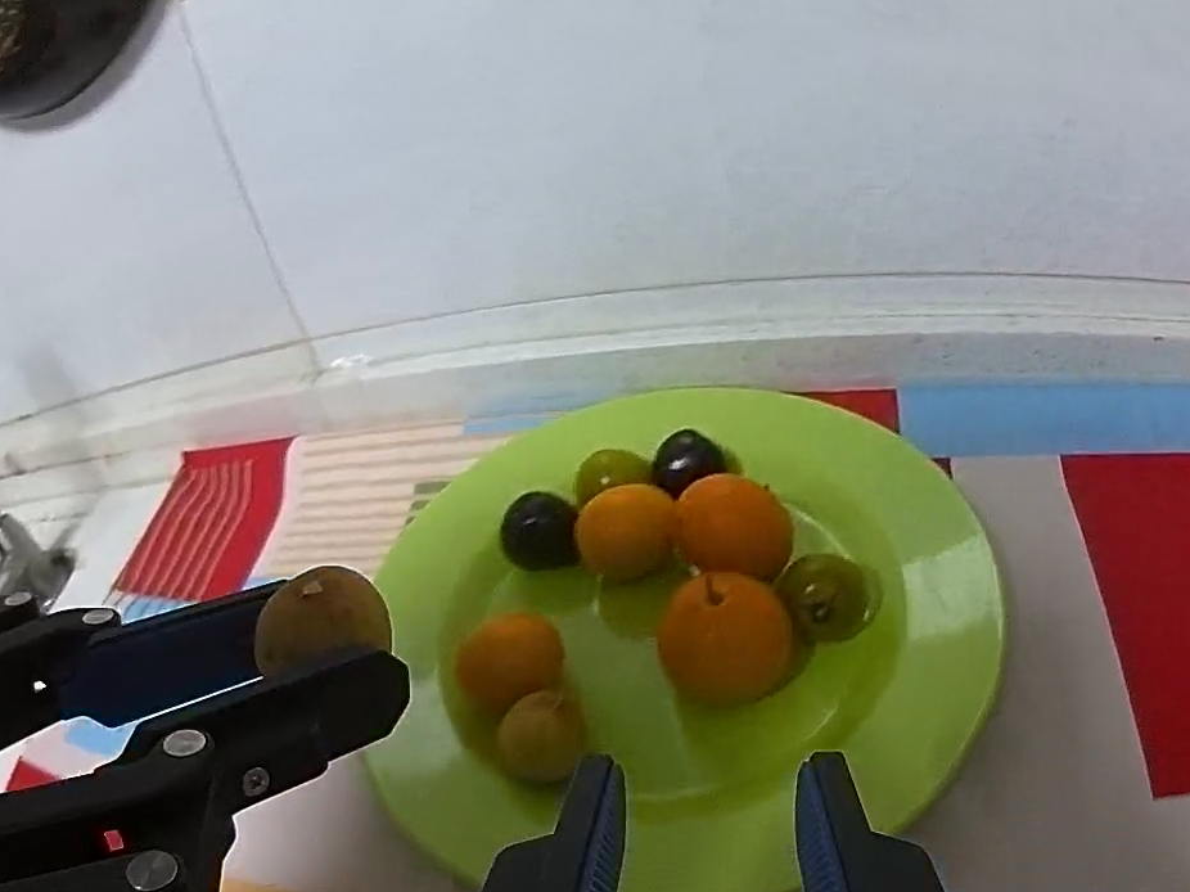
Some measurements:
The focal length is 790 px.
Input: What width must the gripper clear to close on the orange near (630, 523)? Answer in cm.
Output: 3.4 cm.
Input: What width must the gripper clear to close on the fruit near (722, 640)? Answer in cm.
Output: 4.0 cm.
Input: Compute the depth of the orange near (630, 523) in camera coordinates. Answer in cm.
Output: 26.6 cm.
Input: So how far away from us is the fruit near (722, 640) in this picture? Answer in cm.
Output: 22.3 cm.
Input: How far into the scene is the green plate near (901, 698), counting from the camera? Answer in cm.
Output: 22.4 cm.
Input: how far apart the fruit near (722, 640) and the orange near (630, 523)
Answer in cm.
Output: 6.3 cm.
